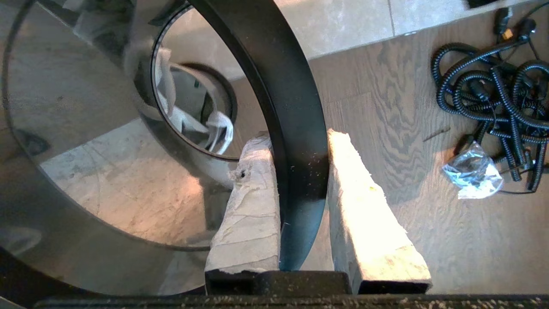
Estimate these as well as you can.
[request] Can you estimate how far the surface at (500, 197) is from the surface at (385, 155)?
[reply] 42.6 centimetres
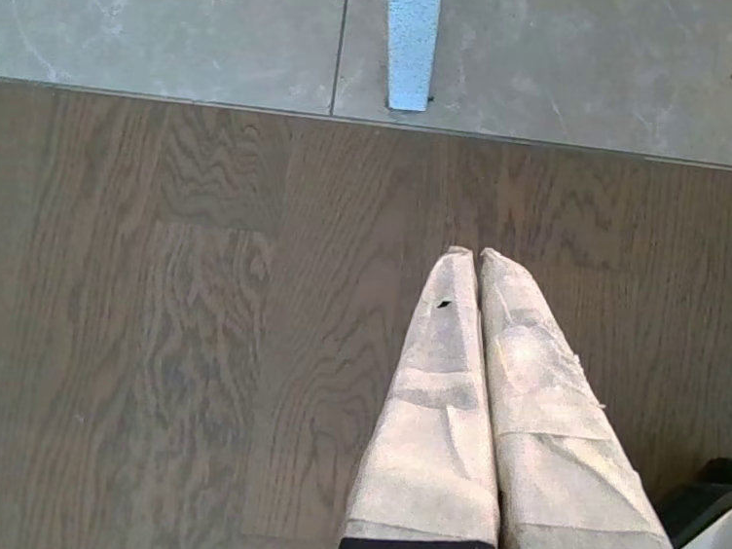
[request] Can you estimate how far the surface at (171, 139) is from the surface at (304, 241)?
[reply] 18.2 centimetres
